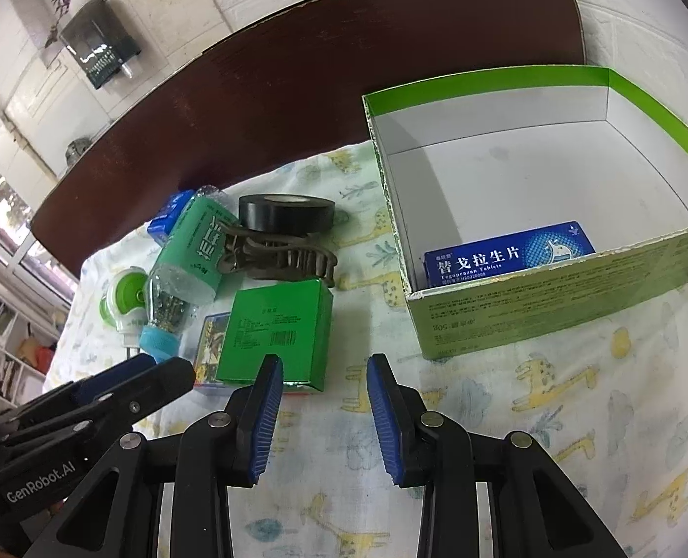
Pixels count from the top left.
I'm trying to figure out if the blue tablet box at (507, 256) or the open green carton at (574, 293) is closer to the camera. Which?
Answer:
open green carton
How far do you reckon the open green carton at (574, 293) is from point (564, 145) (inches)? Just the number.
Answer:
7.8
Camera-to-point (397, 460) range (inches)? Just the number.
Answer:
2.7
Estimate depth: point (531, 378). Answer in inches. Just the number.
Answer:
5.0
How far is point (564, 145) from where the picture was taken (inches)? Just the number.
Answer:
8.1
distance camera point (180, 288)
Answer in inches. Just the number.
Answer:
7.9
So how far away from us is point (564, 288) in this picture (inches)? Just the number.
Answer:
3.9
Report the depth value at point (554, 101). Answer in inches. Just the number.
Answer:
8.0
